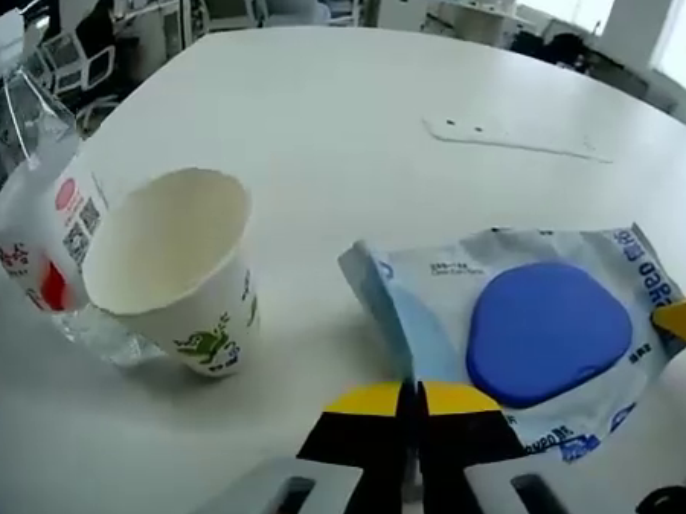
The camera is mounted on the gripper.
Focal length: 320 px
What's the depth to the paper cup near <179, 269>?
Maybe 14.7 cm.
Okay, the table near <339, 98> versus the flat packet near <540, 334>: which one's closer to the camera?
The flat packet is closest.
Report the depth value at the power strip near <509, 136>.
The power strip near <509, 136> sits about 33.0 cm away.
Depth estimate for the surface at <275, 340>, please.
Somewhere near 16.8 cm.
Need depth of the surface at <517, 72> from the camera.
Close to 55.1 cm.
